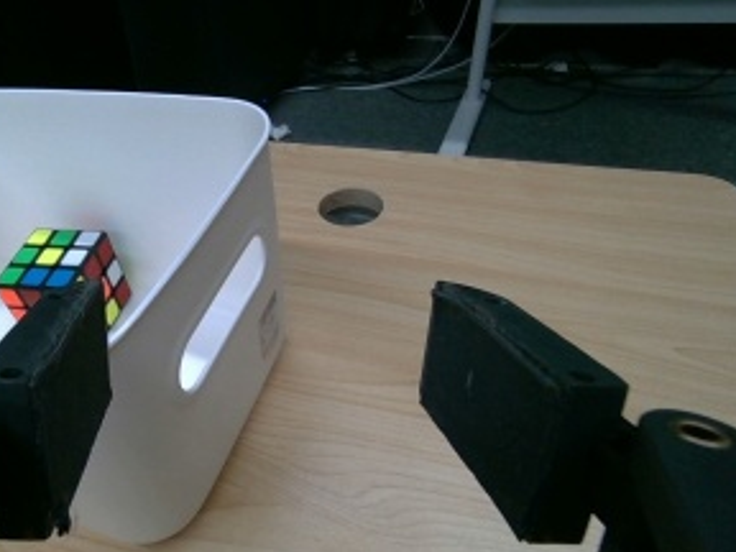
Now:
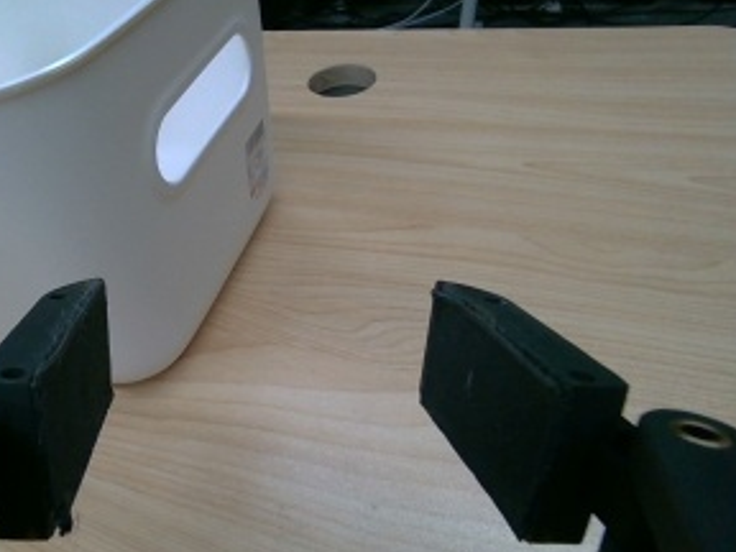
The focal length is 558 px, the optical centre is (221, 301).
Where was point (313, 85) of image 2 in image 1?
[322, 208]
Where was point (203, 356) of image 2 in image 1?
[214, 513]
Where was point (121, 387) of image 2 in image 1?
[139, 544]
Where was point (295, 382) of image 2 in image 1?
[300, 549]
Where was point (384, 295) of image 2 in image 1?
[385, 458]
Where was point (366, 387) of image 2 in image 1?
out of view
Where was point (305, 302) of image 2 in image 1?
[311, 460]
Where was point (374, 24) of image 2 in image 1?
[385, 77]
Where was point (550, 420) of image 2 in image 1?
on the gripper
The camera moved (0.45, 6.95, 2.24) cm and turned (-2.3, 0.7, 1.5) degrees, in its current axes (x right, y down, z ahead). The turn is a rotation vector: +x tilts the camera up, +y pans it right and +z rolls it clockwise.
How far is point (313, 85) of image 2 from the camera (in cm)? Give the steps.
Match in image 1: (322, 208)
Lens distortion: small
Corrected for the turn = (322, 208) rotated by (2.3, -0.7, -1.5) degrees = (313, 182)
Parallax in y = 182 − 85 = 97 px
Pixels from centre = 182 − 301 = -119 px
Depth = (focal length × move down − pixels from centre × move ahead) ÷ parallax = (558 × 6.95 − (-119) × 2.24) ÷ 97 = (3878.1 − (-266.56)) ÷ 97 = 4144.66 ÷ 97 = 42.7 cm
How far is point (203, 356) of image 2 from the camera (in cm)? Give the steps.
Match in image 1: (214, 513)
Lens distortion: small
Corrected for the turn = (214, 513) rotated by (2.3, -0.7, -1.5) degrees = (213, 488)
Parallax in y = 488 − 356 = 132 px
Pixels from centre = 488 − 301 = 187 px
Depth = (focal length × move down − pixels from centre × move ahead) ÷ parallax = (558 × 6.95 − 187 × 2.24) ÷ 132 = (3878.1 − 418.88) ÷ 132 = 3459.22 ÷ 132 = 26.2 cm
